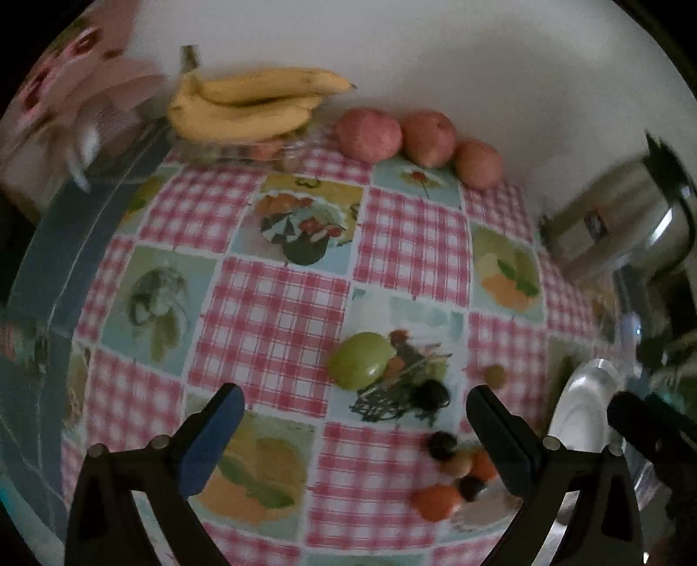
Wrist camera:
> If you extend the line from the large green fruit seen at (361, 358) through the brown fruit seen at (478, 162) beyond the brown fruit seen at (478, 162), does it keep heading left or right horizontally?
right
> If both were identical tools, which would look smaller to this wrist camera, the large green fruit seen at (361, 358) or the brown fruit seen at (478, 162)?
the brown fruit
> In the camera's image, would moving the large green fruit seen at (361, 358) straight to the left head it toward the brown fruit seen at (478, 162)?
no
